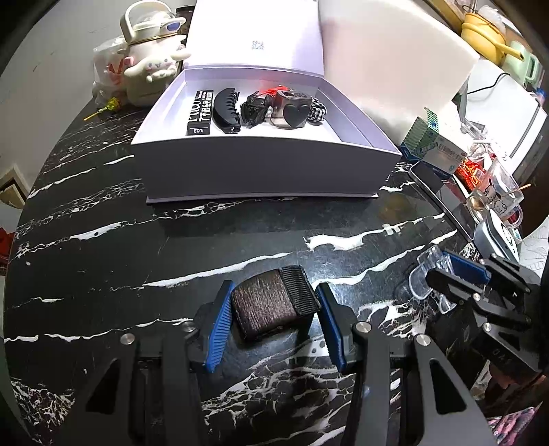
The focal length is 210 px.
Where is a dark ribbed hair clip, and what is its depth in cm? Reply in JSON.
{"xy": [275, 302], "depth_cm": 8.9}
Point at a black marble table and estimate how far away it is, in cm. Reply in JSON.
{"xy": [137, 240], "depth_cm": 13.4}
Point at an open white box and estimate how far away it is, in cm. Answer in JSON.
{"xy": [261, 165], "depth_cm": 14.7}
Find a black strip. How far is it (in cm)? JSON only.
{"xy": [200, 112], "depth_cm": 20.5}
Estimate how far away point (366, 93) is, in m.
0.254
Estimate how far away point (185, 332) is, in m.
0.072
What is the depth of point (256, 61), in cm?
24.1
